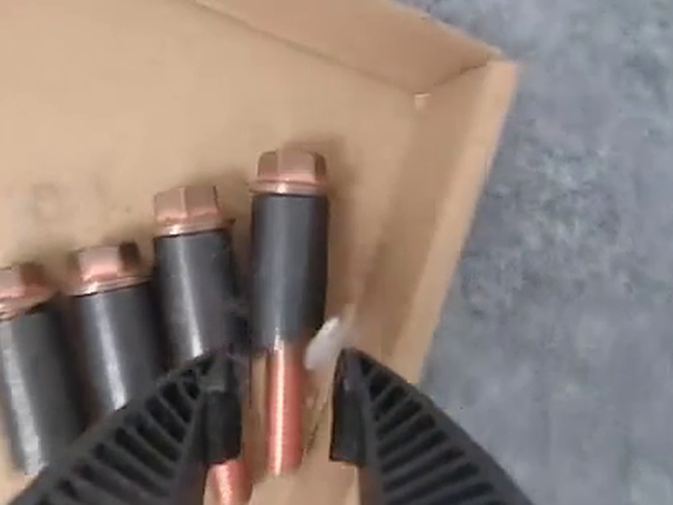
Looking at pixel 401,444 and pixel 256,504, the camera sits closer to pixel 401,444.
